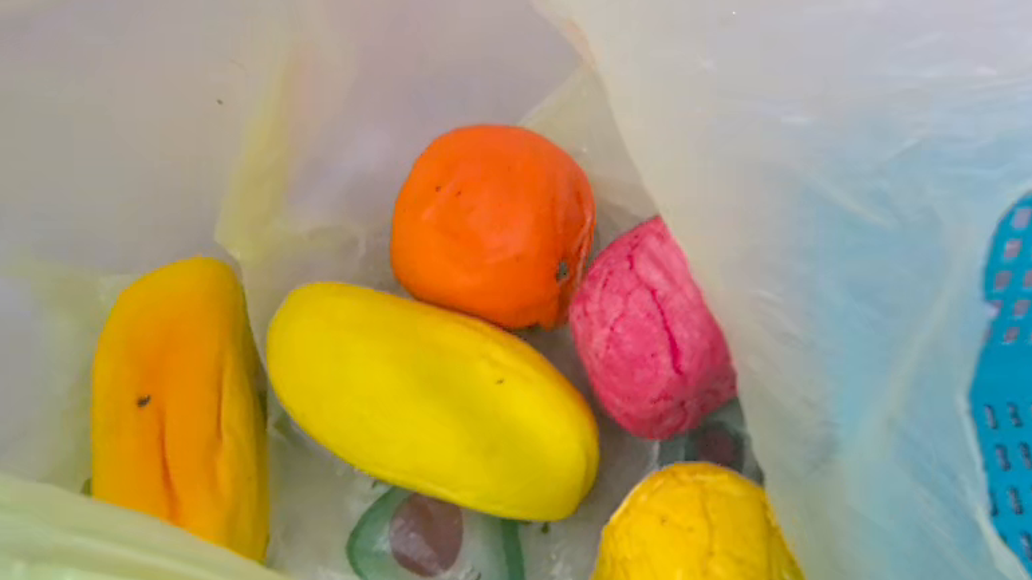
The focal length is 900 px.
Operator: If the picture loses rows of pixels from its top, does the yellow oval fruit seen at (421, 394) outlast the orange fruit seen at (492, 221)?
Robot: yes
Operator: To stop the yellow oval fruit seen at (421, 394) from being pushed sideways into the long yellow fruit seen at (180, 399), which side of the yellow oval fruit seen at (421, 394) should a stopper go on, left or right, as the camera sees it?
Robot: left
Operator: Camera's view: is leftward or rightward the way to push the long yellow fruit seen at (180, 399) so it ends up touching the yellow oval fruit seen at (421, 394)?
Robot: rightward
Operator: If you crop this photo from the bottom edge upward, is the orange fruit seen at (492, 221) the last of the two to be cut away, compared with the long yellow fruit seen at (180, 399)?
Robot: yes
